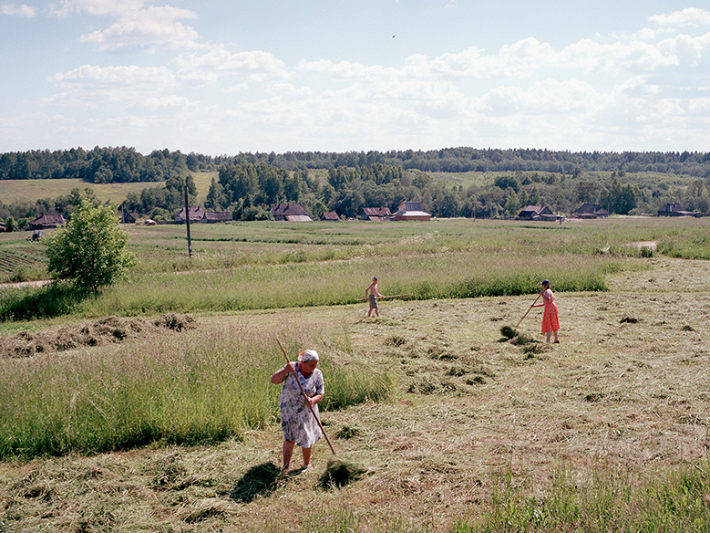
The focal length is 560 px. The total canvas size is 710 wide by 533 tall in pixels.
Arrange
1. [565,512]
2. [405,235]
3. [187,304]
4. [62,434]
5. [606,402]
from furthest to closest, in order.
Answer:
[405,235] → [187,304] → [606,402] → [62,434] → [565,512]

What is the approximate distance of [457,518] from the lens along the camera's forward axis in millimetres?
5517

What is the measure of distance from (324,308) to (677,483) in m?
15.9

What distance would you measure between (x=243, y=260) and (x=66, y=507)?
32.4 meters

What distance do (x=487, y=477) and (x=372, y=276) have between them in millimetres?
18578

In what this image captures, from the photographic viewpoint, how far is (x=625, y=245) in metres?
38.3

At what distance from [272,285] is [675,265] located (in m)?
23.6

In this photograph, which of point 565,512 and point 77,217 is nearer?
point 565,512

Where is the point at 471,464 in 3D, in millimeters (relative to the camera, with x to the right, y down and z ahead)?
(1427, 2415, 6871)

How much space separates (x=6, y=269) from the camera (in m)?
38.6

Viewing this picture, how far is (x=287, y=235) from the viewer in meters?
74.3

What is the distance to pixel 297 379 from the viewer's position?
679cm

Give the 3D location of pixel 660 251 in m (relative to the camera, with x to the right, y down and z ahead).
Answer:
(20.66, -1.01, 38.09)

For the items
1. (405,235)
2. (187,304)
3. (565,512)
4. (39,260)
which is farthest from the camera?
(405,235)

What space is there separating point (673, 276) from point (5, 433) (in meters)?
28.6

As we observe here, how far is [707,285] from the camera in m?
24.7

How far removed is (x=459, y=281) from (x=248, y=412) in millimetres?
16328

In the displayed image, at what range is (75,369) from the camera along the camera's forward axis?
9130 mm

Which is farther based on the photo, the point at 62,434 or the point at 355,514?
the point at 62,434

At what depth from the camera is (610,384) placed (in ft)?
33.5

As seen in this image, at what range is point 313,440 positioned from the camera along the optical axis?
275 inches

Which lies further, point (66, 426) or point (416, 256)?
point (416, 256)

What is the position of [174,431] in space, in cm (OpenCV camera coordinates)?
(-260, 237, 807)
